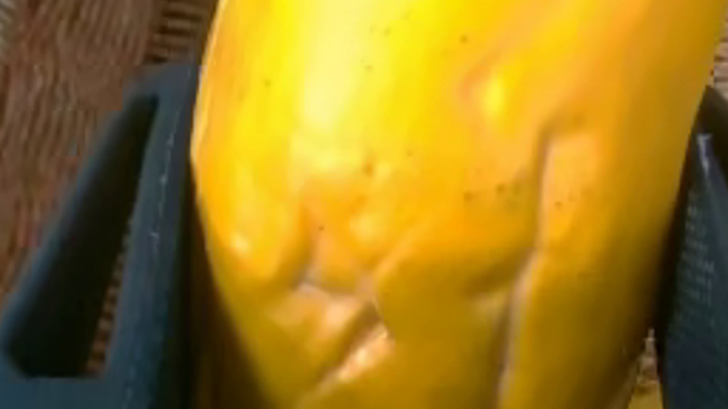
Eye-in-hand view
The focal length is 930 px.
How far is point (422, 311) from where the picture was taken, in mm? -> About 98 millimetres
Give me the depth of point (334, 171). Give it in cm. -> About 9.4 centimetres
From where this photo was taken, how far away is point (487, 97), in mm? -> About 92 millimetres
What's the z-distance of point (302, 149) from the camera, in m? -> About 0.096 metres
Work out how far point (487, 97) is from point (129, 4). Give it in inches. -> About 7.3 inches
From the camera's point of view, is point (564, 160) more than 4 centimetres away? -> Yep
